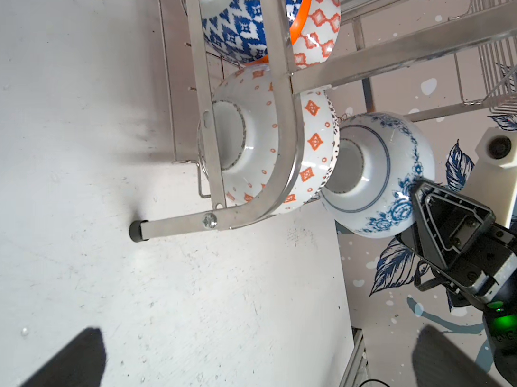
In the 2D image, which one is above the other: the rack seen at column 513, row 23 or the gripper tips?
In the 2D image, the rack seen at column 513, row 23 is above the gripper tips.
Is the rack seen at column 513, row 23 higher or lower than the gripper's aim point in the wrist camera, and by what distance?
Jog 7.5 centimeters up.
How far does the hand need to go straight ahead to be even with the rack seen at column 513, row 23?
8.1 centimeters forward.
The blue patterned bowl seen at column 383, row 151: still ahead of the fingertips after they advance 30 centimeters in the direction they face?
no
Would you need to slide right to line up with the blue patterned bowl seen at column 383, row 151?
yes
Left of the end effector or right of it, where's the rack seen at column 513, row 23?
I'm going with right.
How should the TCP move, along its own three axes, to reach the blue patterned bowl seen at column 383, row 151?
It's 11.5 centimeters right, 3.5 centimeters down and 19.3 centimeters forward.
